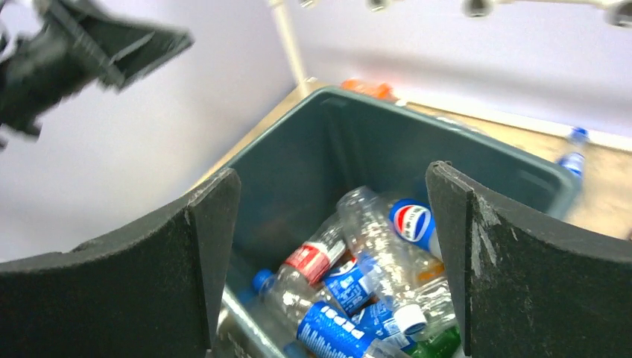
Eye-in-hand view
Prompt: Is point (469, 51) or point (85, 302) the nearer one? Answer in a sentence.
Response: Point (85, 302) is nearer the lens.

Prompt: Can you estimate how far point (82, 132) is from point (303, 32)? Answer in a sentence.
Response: My estimate is 542 mm.

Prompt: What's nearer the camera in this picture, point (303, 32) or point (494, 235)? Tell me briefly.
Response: Point (494, 235).

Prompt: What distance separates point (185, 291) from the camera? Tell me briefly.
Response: 97 mm, roughly.

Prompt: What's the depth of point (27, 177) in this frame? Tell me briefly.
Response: 601 mm or so.

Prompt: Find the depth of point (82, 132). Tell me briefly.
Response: Looks like 653 mm.

